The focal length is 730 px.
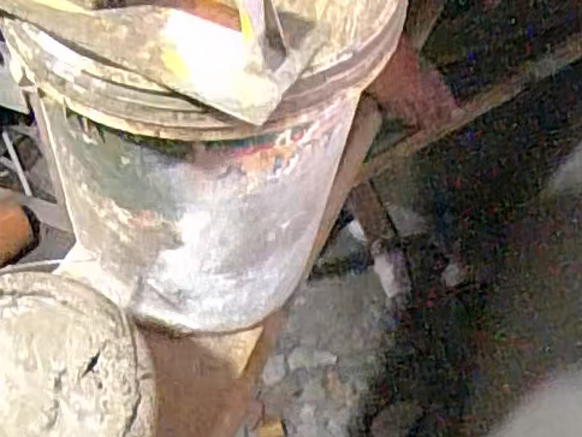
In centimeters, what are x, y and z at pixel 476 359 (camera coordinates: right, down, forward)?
(52.1, 40.0, 213.6)

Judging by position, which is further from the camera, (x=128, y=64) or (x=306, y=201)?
(x=306, y=201)

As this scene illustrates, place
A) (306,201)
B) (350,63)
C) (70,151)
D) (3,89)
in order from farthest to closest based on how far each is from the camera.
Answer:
(3,89), (306,201), (70,151), (350,63)

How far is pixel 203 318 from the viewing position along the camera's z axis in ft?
2.385

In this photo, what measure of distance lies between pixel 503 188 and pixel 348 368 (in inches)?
27.67

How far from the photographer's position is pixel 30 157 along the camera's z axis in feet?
7.731

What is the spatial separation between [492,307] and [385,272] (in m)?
0.337

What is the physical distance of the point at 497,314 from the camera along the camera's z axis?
2.231 meters

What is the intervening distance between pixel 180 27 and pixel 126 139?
0.283ft

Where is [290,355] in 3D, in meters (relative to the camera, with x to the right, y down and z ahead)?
(-0.003, 0.426, 2.267)

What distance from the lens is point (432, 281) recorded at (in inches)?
94.47

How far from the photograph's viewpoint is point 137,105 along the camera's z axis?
1.560 ft

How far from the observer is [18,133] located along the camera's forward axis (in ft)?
7.537

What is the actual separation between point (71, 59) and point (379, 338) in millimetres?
2054

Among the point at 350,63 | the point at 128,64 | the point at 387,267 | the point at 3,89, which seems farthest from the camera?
the point at 387,267

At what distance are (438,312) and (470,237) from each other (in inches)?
11.14

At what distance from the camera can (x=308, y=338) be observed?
2.441m

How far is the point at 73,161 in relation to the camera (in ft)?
1.923

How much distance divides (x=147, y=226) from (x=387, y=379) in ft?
5.600

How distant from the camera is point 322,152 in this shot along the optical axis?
0.593 meters

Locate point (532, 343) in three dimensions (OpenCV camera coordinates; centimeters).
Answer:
(67.2, 35.3, 214.1)

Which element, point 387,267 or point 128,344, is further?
point 387,267

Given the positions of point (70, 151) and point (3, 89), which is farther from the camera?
point (3, 89)
